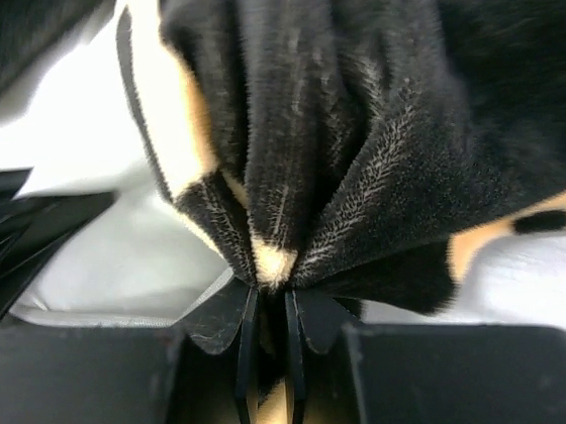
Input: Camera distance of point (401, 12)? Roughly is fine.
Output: Roughly 10 centimeters.
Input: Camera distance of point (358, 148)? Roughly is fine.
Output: Roughly 11 centimeters.
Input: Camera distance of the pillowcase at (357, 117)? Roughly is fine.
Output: Roughly 11 centimeters.
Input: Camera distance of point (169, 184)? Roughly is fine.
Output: Roughly 11 centimeters.
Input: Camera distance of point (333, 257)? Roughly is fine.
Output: Roughly 11 centimeters.
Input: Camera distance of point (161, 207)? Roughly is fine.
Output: Roughly 18 centimeters.
